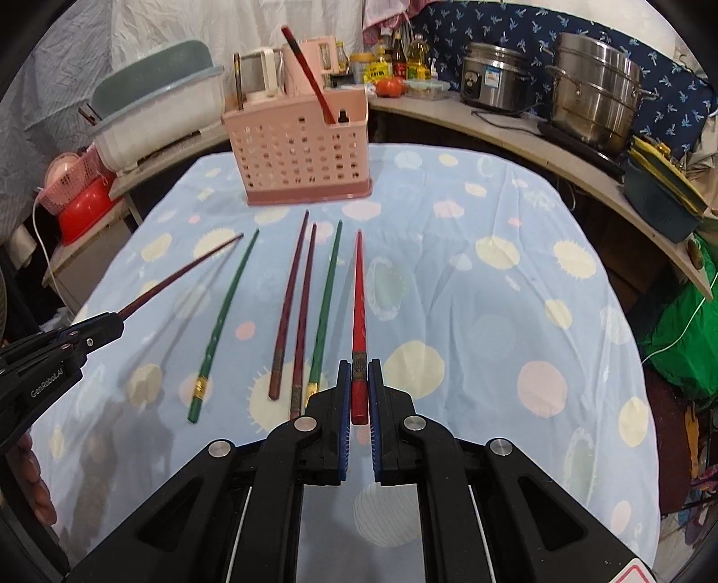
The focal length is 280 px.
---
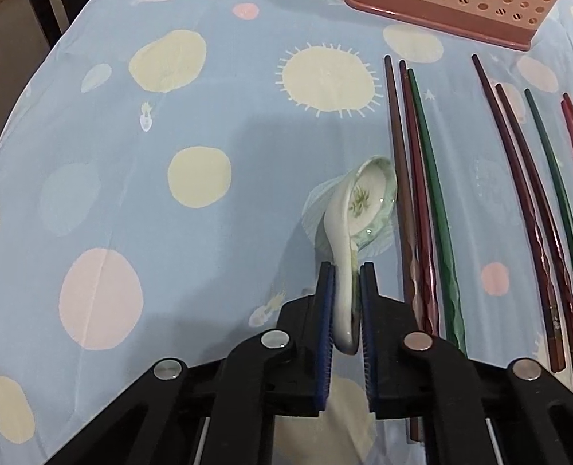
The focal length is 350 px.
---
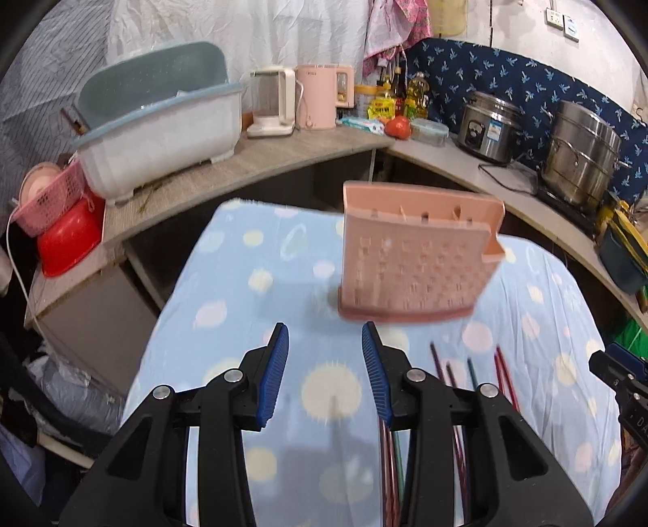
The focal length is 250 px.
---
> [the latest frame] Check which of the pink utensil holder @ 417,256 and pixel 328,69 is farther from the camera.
Pixel 328,69.
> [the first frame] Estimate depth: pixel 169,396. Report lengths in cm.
18.7 centimetres.
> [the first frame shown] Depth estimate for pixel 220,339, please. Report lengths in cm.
22.6 centimetres.
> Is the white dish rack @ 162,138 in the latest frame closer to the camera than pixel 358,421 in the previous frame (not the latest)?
No.
